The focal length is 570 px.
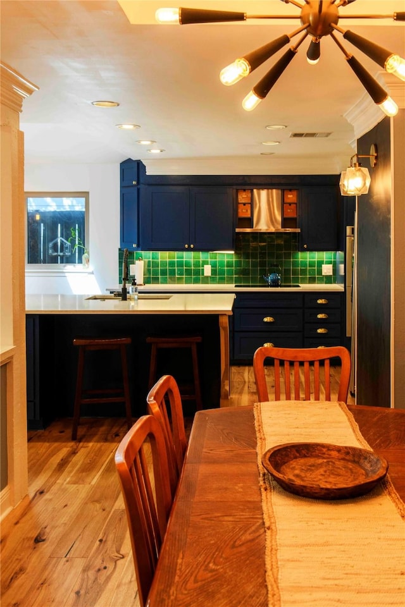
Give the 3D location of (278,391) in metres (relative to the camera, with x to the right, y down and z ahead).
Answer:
(0.35, 0.40, 2.62)

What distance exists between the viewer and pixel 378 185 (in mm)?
3654

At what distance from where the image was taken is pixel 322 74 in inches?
129

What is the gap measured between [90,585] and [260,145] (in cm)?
456

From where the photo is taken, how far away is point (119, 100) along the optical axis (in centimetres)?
391

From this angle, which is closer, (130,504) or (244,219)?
(130,504)

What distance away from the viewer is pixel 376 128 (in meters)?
3.71

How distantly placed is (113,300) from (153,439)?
3.46 metres

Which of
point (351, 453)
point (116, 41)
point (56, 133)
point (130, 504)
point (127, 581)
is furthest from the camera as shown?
point (56, 133)

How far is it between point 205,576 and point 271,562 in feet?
0.44

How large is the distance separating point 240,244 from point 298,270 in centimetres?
81

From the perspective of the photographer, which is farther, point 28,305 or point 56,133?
point 56,133

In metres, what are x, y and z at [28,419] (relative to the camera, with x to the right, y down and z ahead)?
(-1.33, 0.89, 4.33)

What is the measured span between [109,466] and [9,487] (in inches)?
29.3

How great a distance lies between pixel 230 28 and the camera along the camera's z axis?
8.56 ft

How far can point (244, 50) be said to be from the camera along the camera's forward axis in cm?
289

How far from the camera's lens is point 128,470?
122cm

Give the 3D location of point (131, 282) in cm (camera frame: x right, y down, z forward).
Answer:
(-88, -26, 709)

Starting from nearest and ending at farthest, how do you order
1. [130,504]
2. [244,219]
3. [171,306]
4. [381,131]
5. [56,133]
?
[130,504] → [381,131] → [171,306] → [56,133] → [244,219]

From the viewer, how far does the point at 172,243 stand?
689 centimetres

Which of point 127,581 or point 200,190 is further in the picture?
point 200,190

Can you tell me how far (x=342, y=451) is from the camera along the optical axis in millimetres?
1641

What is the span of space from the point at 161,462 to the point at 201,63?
7.67 ft
